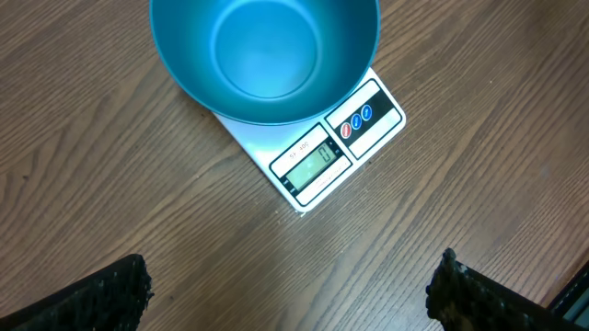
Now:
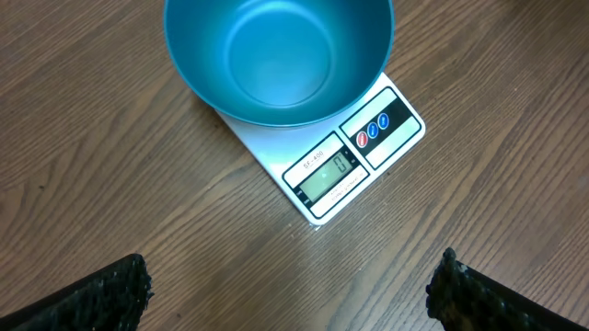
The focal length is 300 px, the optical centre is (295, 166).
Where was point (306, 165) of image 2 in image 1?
[292, 156]
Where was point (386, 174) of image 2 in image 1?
[368, 163]
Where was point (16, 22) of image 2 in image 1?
out of view
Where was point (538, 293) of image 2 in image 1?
[498, 269]
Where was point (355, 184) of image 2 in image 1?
[339, 173]
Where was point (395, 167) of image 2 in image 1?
[376, 157]
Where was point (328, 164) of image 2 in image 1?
[313, 154]
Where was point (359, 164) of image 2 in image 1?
[343, 154]
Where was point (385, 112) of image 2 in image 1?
[368, 104]
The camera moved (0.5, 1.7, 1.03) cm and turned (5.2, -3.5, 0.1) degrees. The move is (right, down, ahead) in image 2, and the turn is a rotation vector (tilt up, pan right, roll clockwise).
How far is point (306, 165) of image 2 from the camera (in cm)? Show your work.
Same point in image 1: (292, 156)
Lens distortion: small
Corrected for the turn = (292, 156) rotated by (-5.2, 3.5, -0.1) degrees = (310, 183)
Parallax in y = 183 − 165 = 18 px
Pixels from centre = 183 − 166 = 17 px
Depth = (focal length × move down − pixels from centre × move ahead) / parallax = (300 × 1.7 − 17 × 1.03) / 18 = (510 − 17.51) / 18 = 492.49 / 18 = 27.4 cm
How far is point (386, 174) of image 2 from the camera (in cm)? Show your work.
Same point in image 1: (368, 163)
Lens distortion: small
Corrected for the turn = (368, 163) rotated by (-5.2, 3.5, -0.1) degrees = (388, 190)
Parallax in y = 190 − 174 = 16 px
Pixels from centre = 190 − 166 = 24 px
Depth = (focal length × move down − pixels from centre × move ahead) / parallax = (300 × 1.7 − 24 × 1.03) / 16 = (510 − 24.72) / 16 = 485.28 / 16 = 30.3 cm
